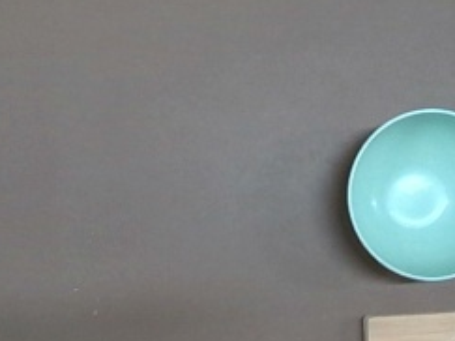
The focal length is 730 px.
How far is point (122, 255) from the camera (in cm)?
60.3
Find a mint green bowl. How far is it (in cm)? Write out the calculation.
Location: (429, 177)
Edges: (432, 109), (432, 280)
Size in pixels = 280 - 109 = 171 px
Physical size ≈ 13.5 cm
Distance = focal length * physical size / size in pixels = 730 * 13.5 / 171 = 57.6 cm
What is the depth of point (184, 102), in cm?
60.3
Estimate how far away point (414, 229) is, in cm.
60.2
